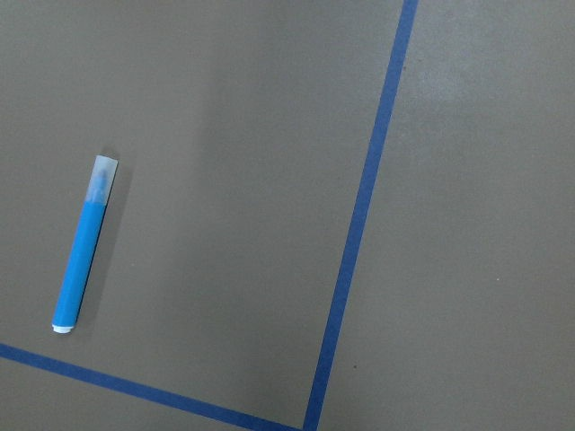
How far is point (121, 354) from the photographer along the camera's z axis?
307 mm

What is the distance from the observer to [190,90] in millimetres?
313

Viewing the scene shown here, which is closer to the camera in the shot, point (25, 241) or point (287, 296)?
point (287, 296)

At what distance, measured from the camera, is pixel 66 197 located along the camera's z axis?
1.045 ft

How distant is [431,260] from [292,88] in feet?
0.52

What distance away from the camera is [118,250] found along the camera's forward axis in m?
0.31

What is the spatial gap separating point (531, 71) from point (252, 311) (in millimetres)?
259

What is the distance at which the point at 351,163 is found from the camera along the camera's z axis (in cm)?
29.8

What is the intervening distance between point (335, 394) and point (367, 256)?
99 millimetres

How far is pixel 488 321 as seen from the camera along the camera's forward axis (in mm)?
283

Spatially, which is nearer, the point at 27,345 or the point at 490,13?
the point at 490,13

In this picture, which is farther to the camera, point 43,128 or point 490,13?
point 43,128

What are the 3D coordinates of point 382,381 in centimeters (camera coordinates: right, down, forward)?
(6.5, 11.6, 28.7)

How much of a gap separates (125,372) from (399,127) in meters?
0.27

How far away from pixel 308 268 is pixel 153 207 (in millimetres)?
125

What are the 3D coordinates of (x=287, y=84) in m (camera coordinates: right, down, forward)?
(-0.001, -0.095, 0.306)

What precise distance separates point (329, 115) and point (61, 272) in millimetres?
234

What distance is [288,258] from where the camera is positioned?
0.979 ft

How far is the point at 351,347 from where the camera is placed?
291 mm

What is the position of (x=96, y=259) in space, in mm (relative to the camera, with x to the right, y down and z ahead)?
(-144, 34, 313)

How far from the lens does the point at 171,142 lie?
0.31 m
